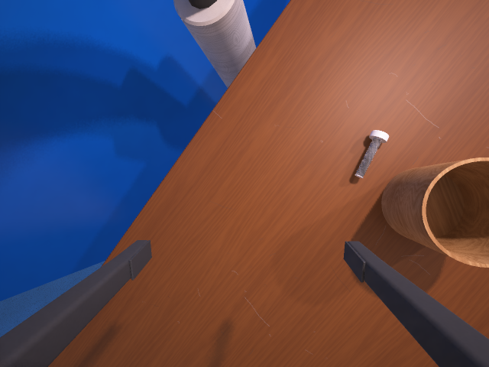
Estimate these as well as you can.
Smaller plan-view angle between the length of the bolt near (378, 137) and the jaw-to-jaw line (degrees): 64
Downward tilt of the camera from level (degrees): 78
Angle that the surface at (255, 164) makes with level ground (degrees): 0
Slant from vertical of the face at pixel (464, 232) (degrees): 0
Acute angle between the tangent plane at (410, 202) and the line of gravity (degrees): 0
